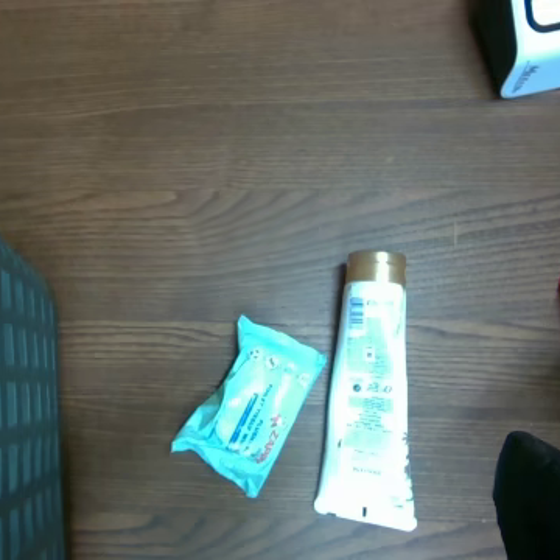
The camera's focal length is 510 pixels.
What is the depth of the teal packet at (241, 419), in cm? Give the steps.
Actual size ≈ 12.2 cm
Endpoints: (215, 469), (287, 336)
Apparent size = √((287 - 215)² + (469 - 336)²) = 151 px
Distance from the camera = focal length × actual size / apparent size = 510 × 12.2 / 151 = 41.2 cm
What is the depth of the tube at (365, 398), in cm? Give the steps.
Actual size ≈ 21.2 cm
Endpoints: (365, 251), (365, 521)
Apparent size = 521 - 251 = 270 px
Distance from the camera = focal length × actual size / apparent size = 510 × 21.2 / 270 = 40.0 cm
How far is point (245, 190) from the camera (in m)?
0.472
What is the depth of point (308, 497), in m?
0.415
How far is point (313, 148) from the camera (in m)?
0.476
